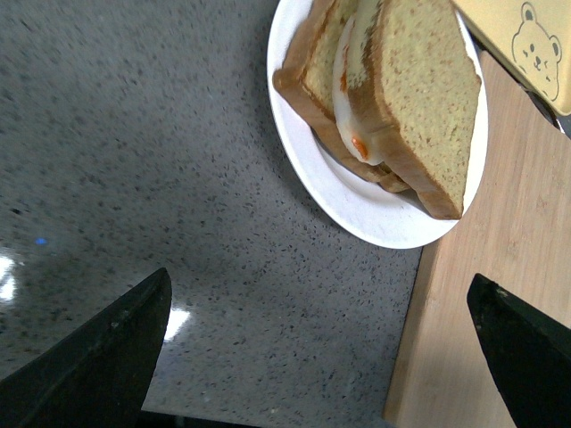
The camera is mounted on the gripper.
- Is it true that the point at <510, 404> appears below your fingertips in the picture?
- Yes.
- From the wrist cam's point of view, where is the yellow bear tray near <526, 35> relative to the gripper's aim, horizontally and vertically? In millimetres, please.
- Slide 259 mm right and 48 mm up.
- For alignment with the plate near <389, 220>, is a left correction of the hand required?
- No
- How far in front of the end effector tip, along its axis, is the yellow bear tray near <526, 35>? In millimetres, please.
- 362 mm from the fingertips.
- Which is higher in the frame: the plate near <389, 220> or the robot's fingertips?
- The plate near <389, 220> is higher in the frame.
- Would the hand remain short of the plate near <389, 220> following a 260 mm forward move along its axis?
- No
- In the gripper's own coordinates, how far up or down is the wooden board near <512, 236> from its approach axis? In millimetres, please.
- It's 111 mm down in the gripper's frame.
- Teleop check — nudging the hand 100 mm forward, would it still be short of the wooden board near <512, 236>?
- Yes
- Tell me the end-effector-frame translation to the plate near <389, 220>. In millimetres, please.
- Move 59 mm right, 52 mm down and 125 mm forward.
